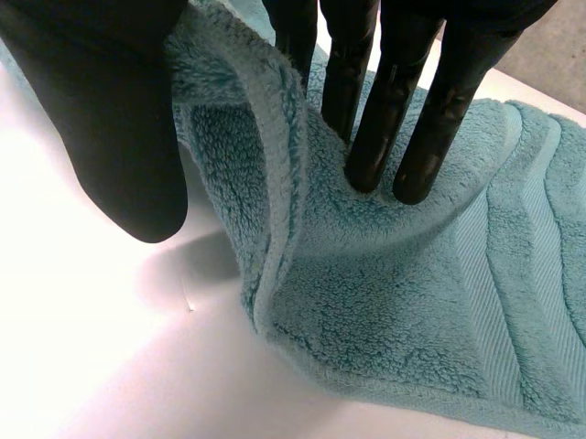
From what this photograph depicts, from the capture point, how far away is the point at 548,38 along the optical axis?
51.5 centimetres

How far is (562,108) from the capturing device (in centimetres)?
50.8

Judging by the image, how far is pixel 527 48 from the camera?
53.5 cm

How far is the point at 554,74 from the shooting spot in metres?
0.523

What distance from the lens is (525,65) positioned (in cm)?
54.4
